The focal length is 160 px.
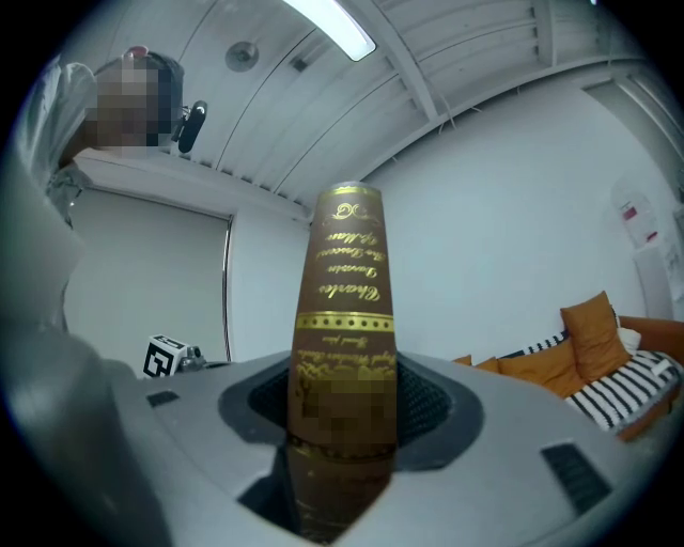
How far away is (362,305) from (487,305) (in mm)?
1337

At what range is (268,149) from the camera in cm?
130.2

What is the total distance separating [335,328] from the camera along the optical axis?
3.13 inches

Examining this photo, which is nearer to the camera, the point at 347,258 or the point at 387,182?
the point at 347,258

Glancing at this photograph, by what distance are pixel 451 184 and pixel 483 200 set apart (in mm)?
320

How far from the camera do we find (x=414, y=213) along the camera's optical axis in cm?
140.0

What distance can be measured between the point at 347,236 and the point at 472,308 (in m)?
1.328

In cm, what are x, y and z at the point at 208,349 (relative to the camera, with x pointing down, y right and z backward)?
(65.0, -111.3, -100.8)

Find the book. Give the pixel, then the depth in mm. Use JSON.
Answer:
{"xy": [344, 288], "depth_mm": 89}

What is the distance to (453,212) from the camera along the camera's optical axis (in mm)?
1164

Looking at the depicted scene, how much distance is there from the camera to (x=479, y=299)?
97.2 cm

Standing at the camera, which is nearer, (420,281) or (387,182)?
(420,281)

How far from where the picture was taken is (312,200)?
6.846ft

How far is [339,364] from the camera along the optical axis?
0.073 meters

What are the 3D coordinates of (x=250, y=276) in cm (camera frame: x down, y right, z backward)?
(5.2, -85.8, -134.2)

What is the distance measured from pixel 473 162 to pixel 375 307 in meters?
1.777

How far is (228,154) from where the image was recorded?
3.904ft

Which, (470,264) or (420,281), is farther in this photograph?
(420,281)
